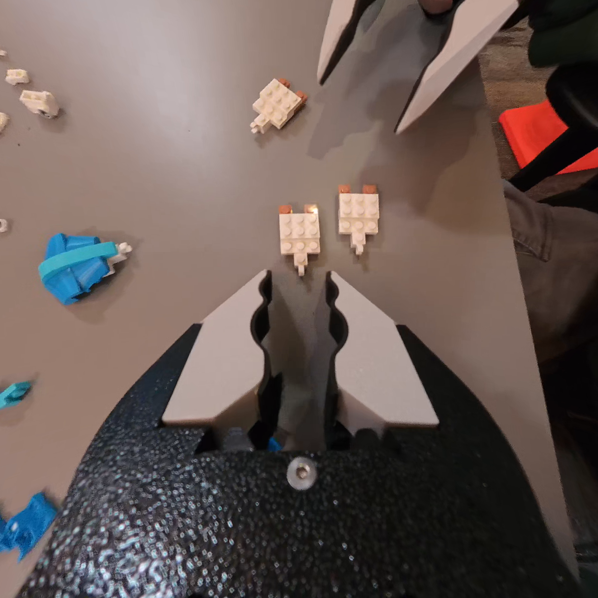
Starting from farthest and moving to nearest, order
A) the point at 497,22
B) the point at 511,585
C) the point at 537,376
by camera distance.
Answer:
the point at 537,376 > the point at 497,22 > the point at 511,585

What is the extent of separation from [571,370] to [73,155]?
0.468 metres

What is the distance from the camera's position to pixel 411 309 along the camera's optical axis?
0.154 meters

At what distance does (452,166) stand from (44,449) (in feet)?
0.995

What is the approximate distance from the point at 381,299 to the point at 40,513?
21.4 centimetres

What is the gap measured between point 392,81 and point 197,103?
14.6 cm

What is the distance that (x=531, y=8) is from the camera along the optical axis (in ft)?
0.513

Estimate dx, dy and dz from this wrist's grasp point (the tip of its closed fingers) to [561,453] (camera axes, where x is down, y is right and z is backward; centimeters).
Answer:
(16.8, 26.1, -9.8)

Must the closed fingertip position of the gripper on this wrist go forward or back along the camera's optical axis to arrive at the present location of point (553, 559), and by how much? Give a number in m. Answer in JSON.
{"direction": "back", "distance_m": 0.109}

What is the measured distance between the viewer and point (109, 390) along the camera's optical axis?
0.473ft

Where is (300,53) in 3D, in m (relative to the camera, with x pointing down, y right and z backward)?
(-0.189, 0.001, -0.193)

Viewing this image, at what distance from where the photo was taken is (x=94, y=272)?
0.146 metres

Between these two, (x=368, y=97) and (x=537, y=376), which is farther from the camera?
(x=368, y=97)

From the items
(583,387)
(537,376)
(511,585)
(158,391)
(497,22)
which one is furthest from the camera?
(583,387)

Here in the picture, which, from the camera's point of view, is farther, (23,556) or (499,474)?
(23,556)

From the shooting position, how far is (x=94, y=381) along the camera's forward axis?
0.145 m

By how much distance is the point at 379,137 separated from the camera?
0.178 m

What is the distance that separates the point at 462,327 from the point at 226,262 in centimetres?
15.1

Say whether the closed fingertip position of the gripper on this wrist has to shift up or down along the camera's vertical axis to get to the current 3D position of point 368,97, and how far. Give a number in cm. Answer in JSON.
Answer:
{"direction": "up", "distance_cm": 13.3}

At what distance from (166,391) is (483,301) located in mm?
174

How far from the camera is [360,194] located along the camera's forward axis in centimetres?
16.9

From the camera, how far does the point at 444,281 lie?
157 millimetres

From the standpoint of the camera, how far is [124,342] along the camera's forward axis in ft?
0.491

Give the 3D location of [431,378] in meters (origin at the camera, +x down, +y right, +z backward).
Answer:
(0.024, 0.039, -0.074)

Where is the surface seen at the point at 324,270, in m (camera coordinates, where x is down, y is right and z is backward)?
(-0.018, 0.016, -0.159)

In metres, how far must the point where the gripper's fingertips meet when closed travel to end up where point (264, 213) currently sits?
0.050

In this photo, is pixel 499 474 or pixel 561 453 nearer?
pixel 499 474
